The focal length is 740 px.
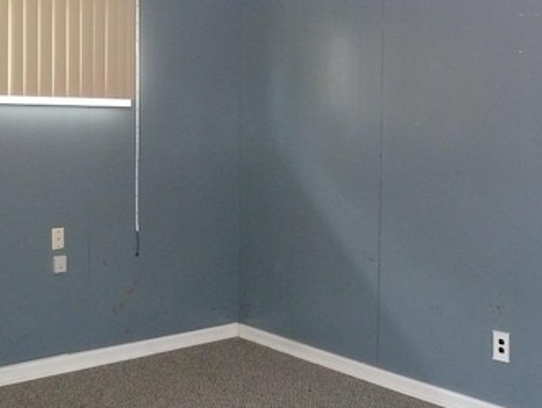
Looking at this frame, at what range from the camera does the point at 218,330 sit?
4.64 metres

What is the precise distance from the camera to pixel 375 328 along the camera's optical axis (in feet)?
13.0

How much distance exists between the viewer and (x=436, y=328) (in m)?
3.67

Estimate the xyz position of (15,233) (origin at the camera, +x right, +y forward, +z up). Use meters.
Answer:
(-1.30, 3.79, -0.15)

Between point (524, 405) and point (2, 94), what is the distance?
111 inches

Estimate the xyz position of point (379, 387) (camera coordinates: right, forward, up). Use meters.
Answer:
(0.55, 3.89, -0.94)

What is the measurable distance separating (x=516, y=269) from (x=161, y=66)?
223 cm

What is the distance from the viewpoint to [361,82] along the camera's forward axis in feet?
12.9

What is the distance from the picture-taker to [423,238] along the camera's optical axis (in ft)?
12.1

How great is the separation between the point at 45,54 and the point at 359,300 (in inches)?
82.0

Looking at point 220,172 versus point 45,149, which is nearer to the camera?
point 45,149

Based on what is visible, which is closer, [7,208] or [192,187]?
[7,208]

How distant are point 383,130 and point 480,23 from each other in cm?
73

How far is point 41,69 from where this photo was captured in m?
3.73

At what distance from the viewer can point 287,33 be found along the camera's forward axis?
432cm

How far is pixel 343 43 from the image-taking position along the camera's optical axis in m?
4.00

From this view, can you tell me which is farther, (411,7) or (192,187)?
(192,187)

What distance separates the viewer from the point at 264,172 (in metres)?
4.52

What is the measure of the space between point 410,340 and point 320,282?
66cm

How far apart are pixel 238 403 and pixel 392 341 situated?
0.86m

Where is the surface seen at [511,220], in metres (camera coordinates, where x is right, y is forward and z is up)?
(1.07, 3.34, -0.07)
